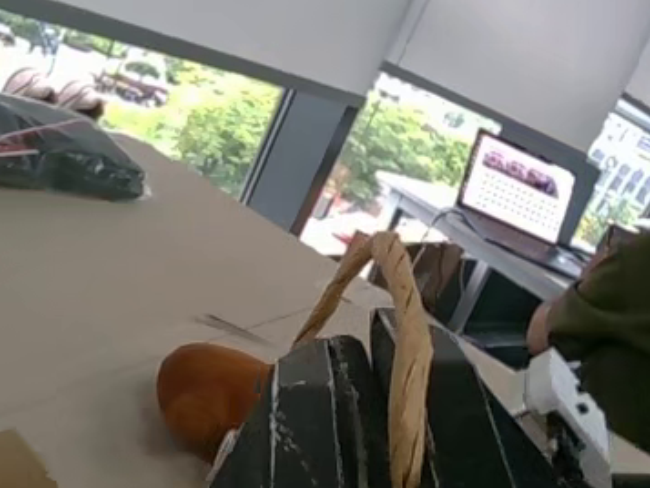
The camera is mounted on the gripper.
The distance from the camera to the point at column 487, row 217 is 161.6 cm.
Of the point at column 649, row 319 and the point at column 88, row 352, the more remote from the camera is the point at column 649, row 319.
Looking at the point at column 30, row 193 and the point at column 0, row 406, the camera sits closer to the point at column 0, row 406.
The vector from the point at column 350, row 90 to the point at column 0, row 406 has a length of 127.5 cm.
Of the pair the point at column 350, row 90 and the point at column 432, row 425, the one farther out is the point at column 350, row 90.
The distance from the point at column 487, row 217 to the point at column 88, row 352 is 129.2 cm.
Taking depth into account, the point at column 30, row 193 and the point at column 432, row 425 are 62.2 cm apart.
